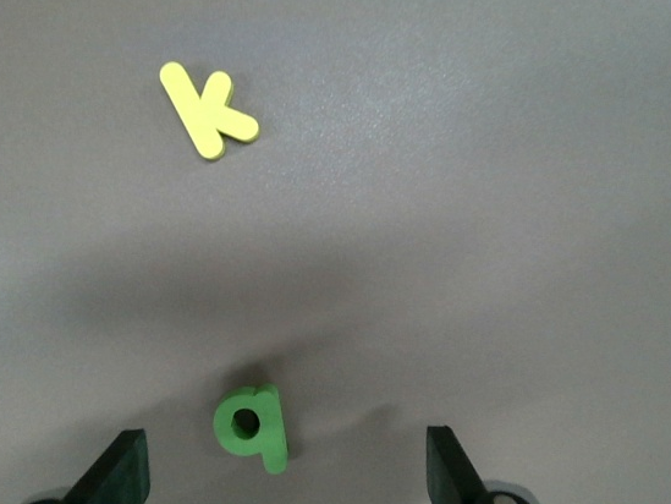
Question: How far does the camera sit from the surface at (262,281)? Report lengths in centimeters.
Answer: 17.1 cm

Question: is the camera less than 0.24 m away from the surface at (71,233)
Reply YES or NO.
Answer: YES

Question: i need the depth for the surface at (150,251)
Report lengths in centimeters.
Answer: 16.6 cm

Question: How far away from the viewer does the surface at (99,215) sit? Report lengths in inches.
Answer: 6.4 in

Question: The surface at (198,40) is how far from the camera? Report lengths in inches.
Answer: 6.3 in

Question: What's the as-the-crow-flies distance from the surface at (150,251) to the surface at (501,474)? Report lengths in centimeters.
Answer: 16.0 cm

